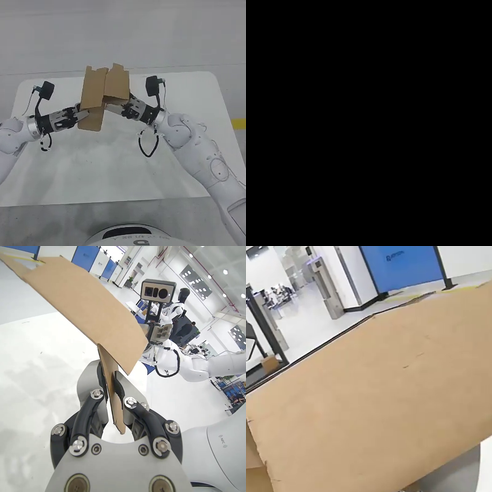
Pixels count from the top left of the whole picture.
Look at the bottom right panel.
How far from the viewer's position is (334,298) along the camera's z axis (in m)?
4.741

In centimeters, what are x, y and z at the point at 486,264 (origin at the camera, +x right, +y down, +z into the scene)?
(118.8, -107.4, 338.7)

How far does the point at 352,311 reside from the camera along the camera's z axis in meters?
4.796

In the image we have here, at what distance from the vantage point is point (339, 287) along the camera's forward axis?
461.6 cm

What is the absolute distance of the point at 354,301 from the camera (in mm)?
4574

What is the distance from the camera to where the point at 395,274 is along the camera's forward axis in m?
4.256

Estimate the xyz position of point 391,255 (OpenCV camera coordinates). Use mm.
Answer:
(269, -1551, 4113)

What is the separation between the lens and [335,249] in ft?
13.474

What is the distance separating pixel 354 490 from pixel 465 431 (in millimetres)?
42

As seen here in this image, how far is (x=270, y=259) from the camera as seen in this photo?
5419 millimetres

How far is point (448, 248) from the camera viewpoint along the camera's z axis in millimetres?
3565

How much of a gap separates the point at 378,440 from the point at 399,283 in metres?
4.388

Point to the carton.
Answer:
[375,406]
